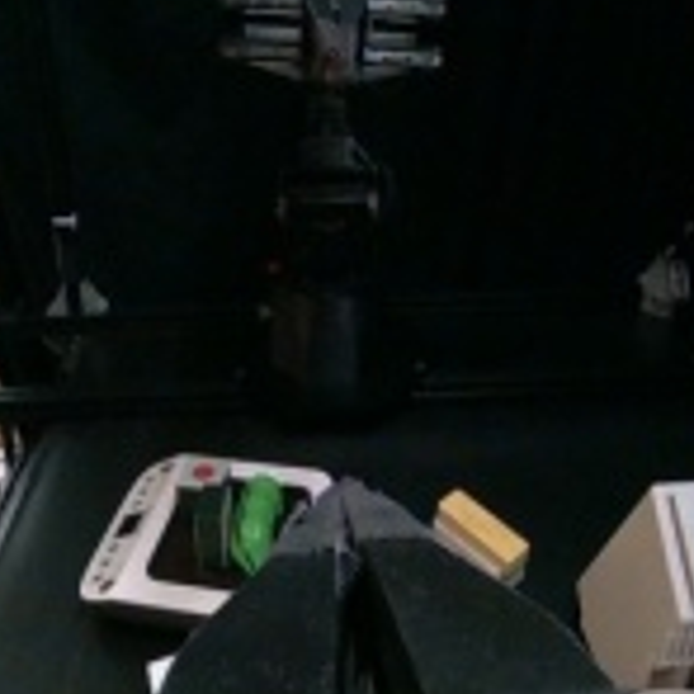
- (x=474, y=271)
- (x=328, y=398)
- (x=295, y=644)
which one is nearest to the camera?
(x=295, y=644)

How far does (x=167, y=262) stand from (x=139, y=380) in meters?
0.114

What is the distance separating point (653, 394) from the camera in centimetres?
82.8

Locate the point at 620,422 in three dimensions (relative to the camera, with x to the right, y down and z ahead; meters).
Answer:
(0.288, 0.061, 0.795)

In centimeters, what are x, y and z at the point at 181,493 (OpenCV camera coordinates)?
(-13.5, 9.0, 59.6)

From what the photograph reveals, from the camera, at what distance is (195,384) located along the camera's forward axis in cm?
80.9

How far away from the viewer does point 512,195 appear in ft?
2.872

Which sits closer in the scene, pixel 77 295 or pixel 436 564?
pixel 436 564

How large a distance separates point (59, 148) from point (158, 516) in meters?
0.358

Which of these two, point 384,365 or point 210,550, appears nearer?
point 210,550

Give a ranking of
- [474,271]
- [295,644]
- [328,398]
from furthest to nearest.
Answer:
[474,271] > [328,398] > [295,644]

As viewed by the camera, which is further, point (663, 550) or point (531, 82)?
point (531, 82)

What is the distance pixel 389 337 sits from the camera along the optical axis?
87.0cm

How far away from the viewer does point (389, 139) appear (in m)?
0.852

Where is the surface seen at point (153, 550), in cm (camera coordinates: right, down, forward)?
(-15.4, 12.1, 57.3)

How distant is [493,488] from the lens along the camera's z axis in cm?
70.5

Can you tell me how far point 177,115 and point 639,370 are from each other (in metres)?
0.543

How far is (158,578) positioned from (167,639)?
0.040 metres

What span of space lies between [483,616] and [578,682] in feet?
0.052

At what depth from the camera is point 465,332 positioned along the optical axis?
2.973 feet

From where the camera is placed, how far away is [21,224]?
83.6cm

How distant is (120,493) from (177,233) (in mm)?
248

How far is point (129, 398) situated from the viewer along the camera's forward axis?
79.9 centimetres
